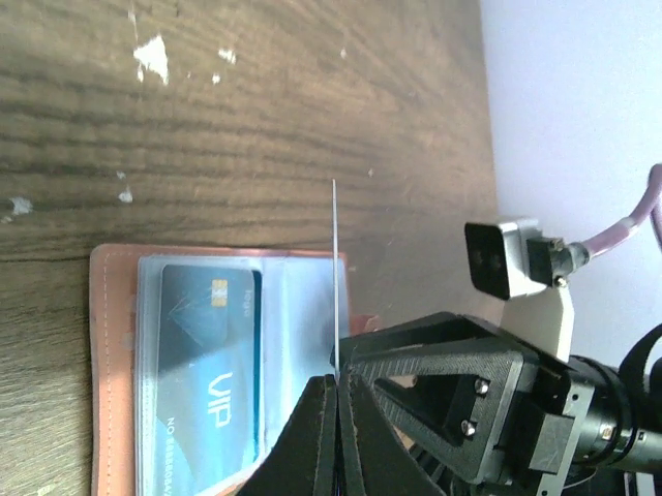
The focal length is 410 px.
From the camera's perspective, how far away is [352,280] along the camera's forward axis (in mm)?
273

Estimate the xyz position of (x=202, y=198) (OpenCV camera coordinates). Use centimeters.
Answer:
(-5.7, -2.3, 17.5)

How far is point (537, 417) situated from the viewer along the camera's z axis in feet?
0.577

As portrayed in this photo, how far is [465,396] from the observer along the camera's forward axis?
7.58 inches

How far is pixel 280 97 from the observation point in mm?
223

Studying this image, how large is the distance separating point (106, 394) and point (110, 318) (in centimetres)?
2.4

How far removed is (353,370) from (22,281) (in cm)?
13.2

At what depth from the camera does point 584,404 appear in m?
0.172

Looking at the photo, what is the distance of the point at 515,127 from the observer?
2.266 ft

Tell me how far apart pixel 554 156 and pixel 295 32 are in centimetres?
57.3

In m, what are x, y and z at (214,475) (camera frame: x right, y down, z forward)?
(-0.047, 0.088, 0.158)

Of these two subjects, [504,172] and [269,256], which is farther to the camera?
[504,172]

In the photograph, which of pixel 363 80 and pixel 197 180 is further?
pixel 363 80

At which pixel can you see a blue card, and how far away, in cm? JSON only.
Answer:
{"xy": [207, 372], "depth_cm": 15.7}

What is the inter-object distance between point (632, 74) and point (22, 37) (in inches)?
29.54

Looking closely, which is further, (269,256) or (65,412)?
(269,256)

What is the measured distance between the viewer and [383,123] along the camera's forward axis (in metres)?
0.329

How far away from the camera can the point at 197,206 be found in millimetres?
172
